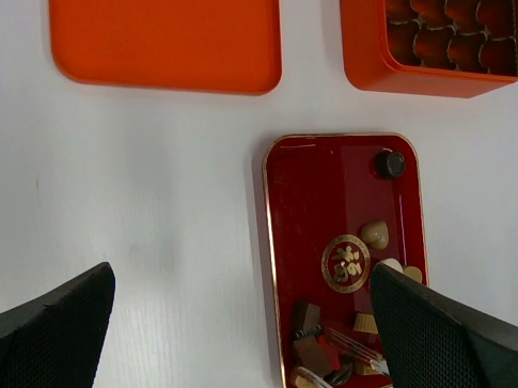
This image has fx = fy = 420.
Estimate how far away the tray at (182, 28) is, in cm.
34.5
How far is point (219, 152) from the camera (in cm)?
35.5
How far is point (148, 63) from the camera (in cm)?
33.2
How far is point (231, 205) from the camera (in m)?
0.358
